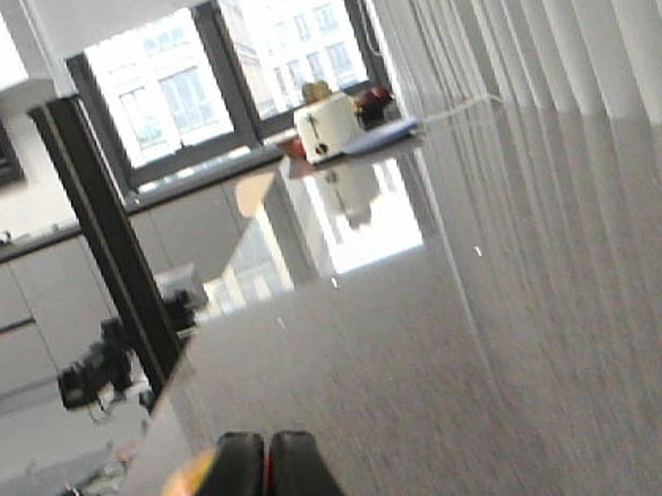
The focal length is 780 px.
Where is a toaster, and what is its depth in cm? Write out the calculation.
Pixel: (326, 125)
Endpoints: (301, 137), (355, 117)
Size in pixels = √((355 − 301)² + (137 − 117)²) = 58 px
Real size ≈ 16.9 cm
Depth = focal length × real size ÷ size in pixels = 780 × 16.9 ÷ 58 = 227.3 cm
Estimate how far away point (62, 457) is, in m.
3.41
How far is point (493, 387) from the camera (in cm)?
50.4
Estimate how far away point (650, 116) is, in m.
1.12
